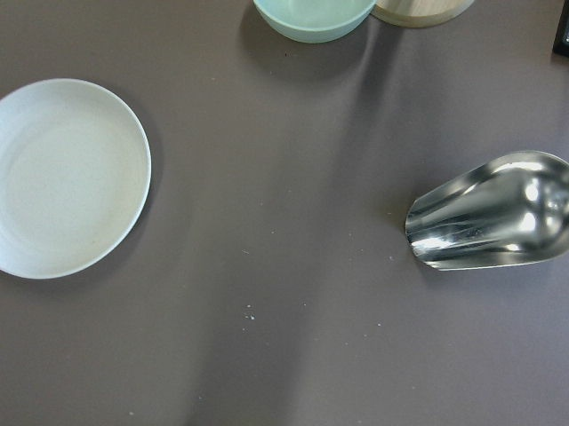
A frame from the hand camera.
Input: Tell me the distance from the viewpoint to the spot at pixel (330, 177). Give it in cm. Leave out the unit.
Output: 41.0
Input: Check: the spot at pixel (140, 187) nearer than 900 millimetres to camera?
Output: yes
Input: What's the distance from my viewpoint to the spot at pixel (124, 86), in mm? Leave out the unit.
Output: 443
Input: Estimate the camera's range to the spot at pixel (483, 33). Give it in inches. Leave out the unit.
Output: 16.8
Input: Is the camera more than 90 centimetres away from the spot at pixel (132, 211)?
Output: no
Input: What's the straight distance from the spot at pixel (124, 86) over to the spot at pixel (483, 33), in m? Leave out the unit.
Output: 0.384
